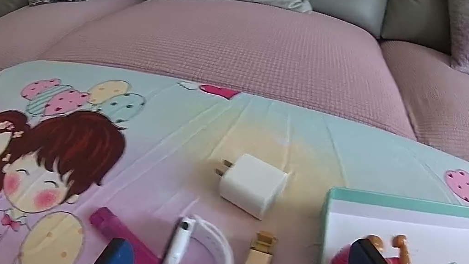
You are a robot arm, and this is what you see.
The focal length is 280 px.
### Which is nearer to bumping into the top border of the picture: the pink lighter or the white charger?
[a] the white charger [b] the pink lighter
[a]

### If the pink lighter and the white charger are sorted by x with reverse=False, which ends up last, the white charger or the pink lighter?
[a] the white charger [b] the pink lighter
[a]

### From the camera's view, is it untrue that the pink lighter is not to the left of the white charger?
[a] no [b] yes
[b]

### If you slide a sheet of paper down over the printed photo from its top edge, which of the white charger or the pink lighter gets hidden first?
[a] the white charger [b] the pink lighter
[a]

